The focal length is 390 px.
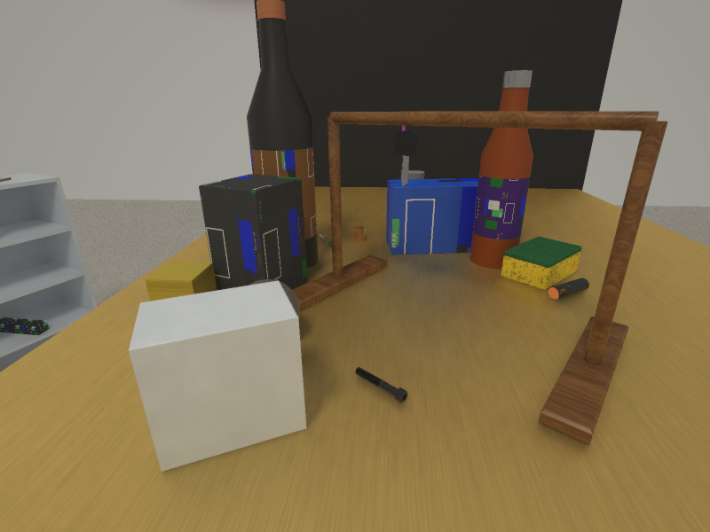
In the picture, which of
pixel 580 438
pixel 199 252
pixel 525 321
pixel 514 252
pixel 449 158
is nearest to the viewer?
pixel 580 438

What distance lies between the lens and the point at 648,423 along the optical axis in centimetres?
25.6

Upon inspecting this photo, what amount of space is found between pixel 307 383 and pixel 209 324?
0.109m

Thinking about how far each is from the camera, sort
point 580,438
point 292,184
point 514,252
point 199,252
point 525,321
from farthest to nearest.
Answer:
point 199,252, point 514,252, point 292,184, point 525,321, point 580,438

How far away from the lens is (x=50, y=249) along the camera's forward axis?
1.560 metres

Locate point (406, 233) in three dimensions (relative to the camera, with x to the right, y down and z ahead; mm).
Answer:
(72, -45, 541)

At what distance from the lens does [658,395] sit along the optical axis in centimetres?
28.1

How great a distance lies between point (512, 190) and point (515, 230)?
5.2 cm

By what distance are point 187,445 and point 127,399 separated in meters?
0.089

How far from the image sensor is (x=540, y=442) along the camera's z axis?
9.56 inches

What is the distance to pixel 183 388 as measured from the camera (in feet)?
0.693

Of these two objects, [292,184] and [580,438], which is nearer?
[580,438]

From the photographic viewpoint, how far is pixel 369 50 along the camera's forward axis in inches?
35.58

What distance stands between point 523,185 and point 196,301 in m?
0.392

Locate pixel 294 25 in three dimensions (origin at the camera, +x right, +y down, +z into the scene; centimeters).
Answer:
(-14.0, -55.6, 89.8)

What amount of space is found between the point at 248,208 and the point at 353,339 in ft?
0.513

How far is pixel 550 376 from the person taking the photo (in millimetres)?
302

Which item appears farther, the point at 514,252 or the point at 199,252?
the point at 199,252

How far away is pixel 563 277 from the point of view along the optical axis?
464 mm

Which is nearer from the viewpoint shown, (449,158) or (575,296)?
(575,296)

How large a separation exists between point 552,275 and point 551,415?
23.1 cm

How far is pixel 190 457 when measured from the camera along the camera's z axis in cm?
22.8

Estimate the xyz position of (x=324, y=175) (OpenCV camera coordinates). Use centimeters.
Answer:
(-8.0, -23.9, 102.2)
